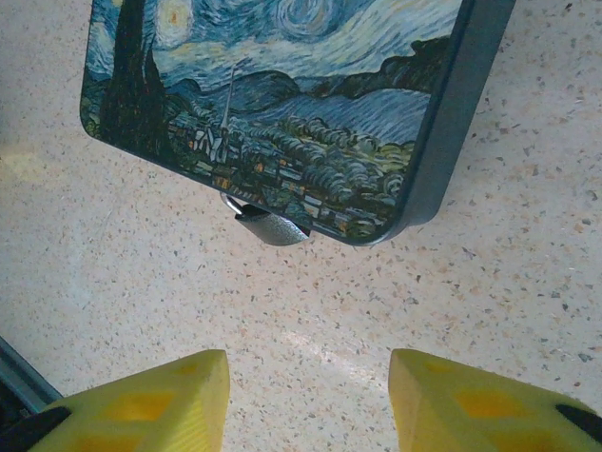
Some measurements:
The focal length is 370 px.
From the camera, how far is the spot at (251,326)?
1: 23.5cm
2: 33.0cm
1
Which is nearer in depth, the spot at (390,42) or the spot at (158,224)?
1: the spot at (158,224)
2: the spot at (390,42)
2
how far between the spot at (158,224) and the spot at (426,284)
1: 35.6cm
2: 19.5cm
2
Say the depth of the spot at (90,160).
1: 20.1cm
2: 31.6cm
2
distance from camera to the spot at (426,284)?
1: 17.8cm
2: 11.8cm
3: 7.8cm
1
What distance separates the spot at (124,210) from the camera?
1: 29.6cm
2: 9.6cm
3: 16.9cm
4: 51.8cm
1
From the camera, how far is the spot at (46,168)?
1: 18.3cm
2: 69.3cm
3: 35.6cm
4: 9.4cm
3
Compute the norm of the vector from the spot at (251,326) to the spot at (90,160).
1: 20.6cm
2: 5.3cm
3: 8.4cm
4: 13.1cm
1
